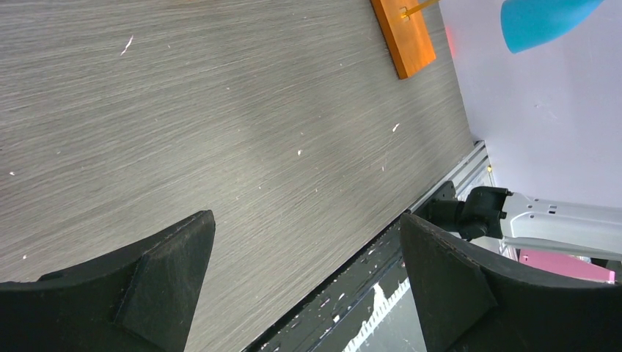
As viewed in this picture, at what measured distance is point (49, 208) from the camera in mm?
283

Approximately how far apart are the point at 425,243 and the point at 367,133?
450 millimetres

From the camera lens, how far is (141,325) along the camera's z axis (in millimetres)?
86

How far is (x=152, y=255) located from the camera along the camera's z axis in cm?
9.2

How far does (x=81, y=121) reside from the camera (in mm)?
301

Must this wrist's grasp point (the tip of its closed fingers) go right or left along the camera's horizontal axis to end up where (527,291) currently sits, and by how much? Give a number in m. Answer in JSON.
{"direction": "right", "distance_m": 0.046}

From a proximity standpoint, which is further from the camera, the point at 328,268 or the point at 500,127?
the point at 500,127

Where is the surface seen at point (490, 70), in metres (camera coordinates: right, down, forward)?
(0.420, -0.251, 0.737)

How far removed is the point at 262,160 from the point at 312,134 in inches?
3.67

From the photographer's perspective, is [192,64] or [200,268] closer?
[200,268]

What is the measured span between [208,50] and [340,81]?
0.218m

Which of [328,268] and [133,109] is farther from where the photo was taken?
[328,268]

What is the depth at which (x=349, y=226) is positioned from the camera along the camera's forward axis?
51.4cm

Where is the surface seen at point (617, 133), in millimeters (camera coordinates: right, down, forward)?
(618, -88, 632)

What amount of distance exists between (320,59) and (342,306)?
38.7 centimetres

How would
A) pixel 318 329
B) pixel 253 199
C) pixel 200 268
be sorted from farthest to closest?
pixel 318 329, pixel 253 199, pixel 200 268

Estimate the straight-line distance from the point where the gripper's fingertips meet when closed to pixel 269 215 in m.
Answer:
0.281

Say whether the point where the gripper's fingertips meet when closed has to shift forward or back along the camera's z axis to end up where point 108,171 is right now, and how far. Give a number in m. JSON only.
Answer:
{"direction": "forward", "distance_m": 0.163}

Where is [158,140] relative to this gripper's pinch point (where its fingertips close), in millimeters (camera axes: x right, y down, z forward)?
(-162, -58, 192)

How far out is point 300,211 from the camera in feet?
1.492

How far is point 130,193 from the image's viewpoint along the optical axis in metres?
0.323

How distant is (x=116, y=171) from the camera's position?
0.317 m

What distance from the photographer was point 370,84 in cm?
55.9

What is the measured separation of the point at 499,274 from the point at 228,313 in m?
0.370

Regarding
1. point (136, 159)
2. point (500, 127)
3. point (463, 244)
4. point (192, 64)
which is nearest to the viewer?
point (463, 244)

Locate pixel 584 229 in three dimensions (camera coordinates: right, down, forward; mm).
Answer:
(394, 75, 451)

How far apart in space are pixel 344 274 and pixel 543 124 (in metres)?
0.591
